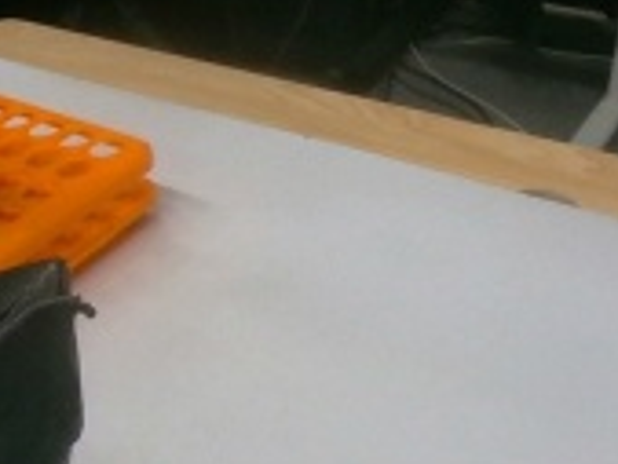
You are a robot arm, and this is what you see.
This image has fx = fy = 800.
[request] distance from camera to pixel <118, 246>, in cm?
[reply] 43.1
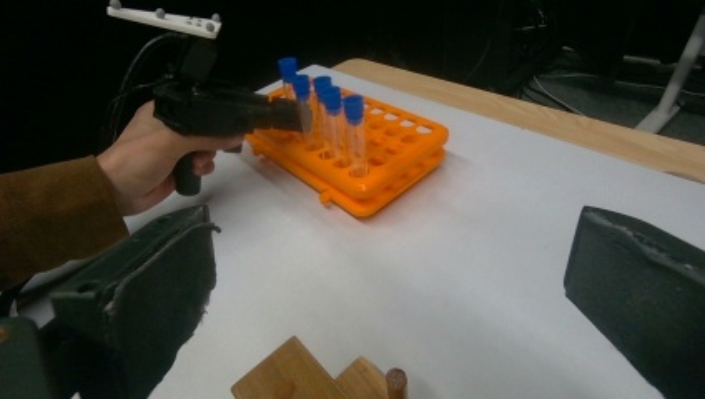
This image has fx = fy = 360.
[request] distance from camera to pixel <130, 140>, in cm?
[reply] 30.3
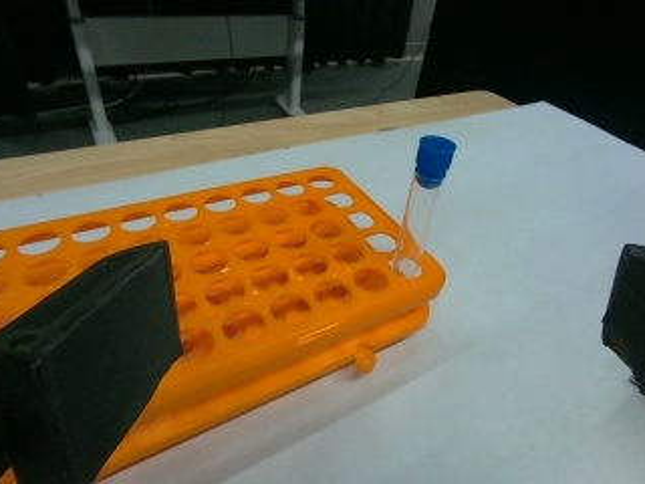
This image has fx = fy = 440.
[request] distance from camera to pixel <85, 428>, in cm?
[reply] 6.3
